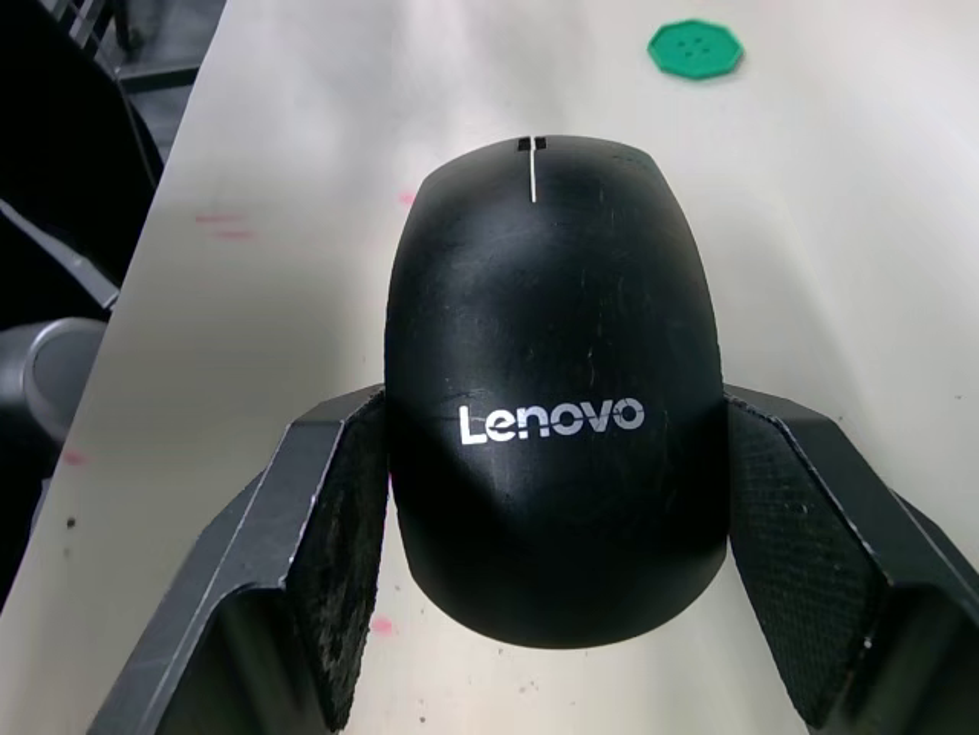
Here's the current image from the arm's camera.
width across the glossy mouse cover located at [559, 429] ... 5.4 centimeters
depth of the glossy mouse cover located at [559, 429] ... 8.6 centimeters
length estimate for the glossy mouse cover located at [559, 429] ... 9.2 centimeters
